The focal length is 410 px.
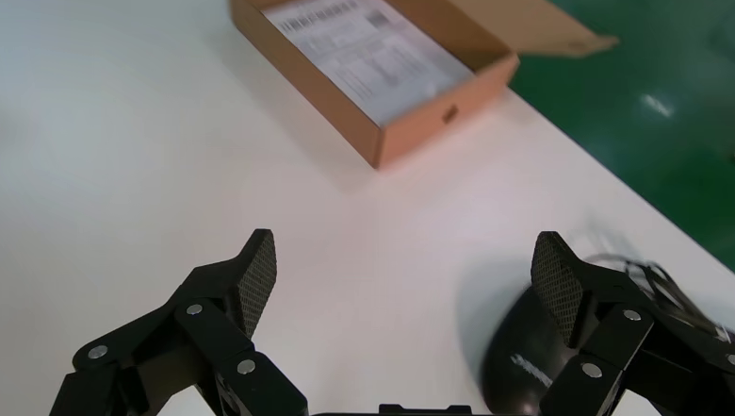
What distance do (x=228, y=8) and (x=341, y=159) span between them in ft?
0.832

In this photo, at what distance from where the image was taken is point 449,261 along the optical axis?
333mm

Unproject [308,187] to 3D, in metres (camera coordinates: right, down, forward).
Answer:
(-0.050, -0.017, 0.354)

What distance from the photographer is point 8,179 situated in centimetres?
31.3

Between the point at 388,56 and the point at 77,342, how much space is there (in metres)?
0.372

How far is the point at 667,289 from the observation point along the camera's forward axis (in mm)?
327

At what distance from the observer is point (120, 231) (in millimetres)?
304

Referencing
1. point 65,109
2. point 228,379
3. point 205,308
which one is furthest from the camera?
point 65,109

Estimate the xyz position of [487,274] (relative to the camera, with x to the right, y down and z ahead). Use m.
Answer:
(0.098, 0.054, 0.331)

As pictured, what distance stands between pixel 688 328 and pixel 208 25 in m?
0.497

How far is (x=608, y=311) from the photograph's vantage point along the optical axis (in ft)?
0.345

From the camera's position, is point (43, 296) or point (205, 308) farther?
point (43, 296)

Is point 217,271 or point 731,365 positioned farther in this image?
point 217,271

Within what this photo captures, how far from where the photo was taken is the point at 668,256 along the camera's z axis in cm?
36.7

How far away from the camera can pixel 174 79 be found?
401mm

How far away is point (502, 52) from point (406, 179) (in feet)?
0.565

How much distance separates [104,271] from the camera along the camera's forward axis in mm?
285

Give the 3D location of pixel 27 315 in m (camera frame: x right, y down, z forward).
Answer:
(-0.213, 0.067, 0.261)

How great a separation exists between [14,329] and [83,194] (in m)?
0.104

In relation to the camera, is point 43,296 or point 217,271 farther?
point 43,296

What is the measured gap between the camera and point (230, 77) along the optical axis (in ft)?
1.365

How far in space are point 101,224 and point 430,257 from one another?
24.8 centimetres

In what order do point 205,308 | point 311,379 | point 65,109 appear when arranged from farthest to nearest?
1. point 65,109
2. point 311,379
3. point 205,308
